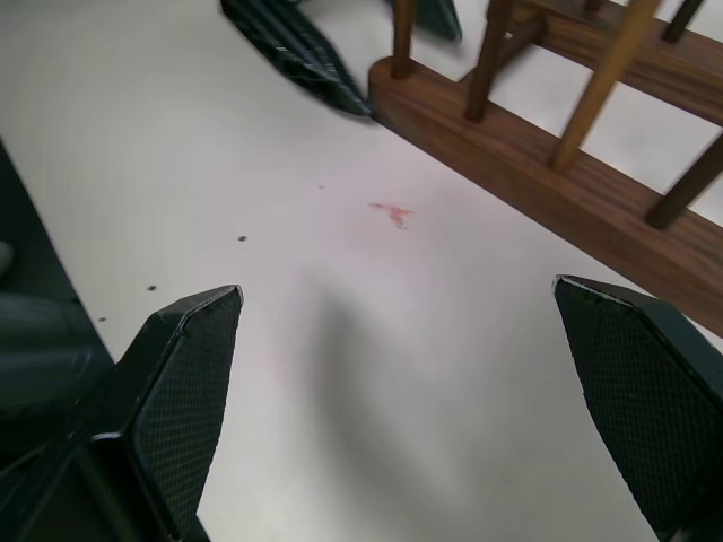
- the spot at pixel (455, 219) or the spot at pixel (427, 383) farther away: The spot at pixel (455, 219).
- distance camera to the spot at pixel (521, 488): 0.123 m.
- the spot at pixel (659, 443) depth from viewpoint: 0.066 m.
